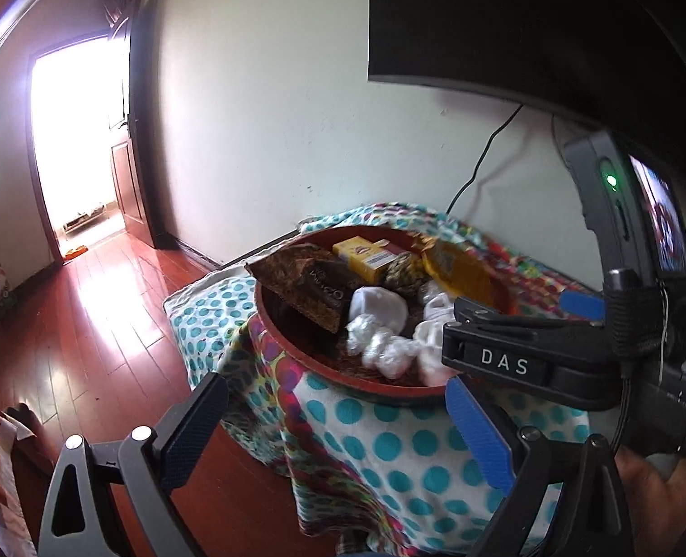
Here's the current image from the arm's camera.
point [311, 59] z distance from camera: 60.3 cm
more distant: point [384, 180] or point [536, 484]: point [384, 180]
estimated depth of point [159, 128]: 126.7 cm
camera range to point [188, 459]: 6.5 cm
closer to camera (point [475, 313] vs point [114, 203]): point [475, 313]
